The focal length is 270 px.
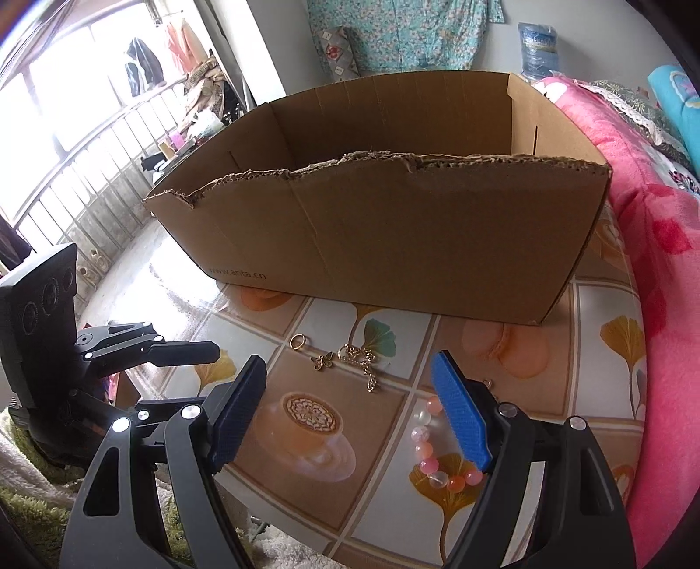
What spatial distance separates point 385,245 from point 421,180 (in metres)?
0.044

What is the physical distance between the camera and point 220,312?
0.748 feet

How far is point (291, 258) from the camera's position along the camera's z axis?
169 mm

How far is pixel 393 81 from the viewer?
0.224m

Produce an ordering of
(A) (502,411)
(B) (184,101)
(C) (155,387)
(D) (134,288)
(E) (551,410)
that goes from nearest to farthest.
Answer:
(A) (502,411) < (E) (551,410) < (C) (155,387) < (D) (134,288) < (B) (184,101)

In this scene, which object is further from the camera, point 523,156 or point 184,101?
point 184,101

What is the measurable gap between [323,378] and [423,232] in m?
0.109

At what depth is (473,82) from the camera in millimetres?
190

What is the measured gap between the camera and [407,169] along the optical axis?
3.58 inches

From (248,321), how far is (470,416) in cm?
18.5

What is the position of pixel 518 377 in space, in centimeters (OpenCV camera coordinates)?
(10.0, 5.2, 12.8)

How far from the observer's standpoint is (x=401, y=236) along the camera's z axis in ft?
0.400

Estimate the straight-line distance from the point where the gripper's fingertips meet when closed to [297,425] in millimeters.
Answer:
61

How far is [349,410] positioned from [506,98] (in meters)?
0.315

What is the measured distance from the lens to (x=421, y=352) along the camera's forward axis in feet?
0.520

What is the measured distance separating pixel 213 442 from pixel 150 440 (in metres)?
0.027

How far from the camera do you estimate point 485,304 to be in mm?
143

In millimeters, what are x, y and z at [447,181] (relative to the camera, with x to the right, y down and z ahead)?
(37, -40, 89)

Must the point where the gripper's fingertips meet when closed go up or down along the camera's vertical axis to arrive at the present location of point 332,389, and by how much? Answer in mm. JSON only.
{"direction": "down", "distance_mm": 26}

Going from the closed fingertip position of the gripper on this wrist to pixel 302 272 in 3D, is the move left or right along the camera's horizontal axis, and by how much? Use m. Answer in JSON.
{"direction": "left", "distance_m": 0.031}

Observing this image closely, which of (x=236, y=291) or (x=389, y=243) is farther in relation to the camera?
(x=236, y=291)

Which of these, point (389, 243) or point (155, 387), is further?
point (155, 387)

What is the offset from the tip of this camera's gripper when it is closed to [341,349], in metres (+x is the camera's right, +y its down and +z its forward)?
(-0.005, 0.003, 0.044)

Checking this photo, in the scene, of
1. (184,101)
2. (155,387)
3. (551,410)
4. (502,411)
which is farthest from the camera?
(184,101)

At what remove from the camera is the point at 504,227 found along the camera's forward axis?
9.6 cm

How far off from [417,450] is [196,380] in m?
0.176

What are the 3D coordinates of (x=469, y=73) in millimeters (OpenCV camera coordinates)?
(123, -217, 184)
